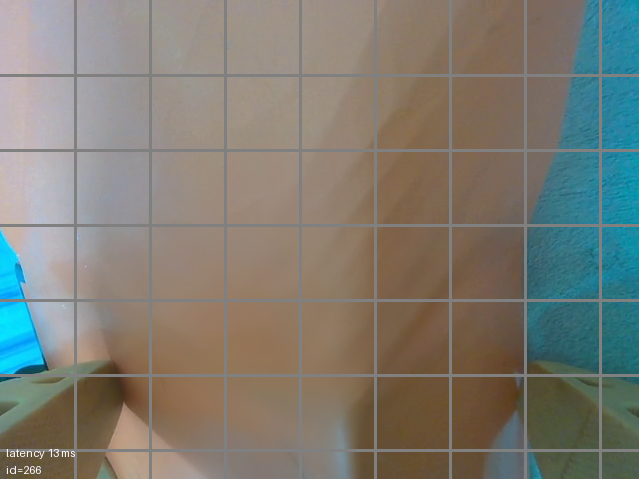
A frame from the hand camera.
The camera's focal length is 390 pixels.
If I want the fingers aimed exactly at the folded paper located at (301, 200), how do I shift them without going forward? The planar move that aligns the end effector with the folded paper located at (301, 200) is 0.002m left and 0.057m up.
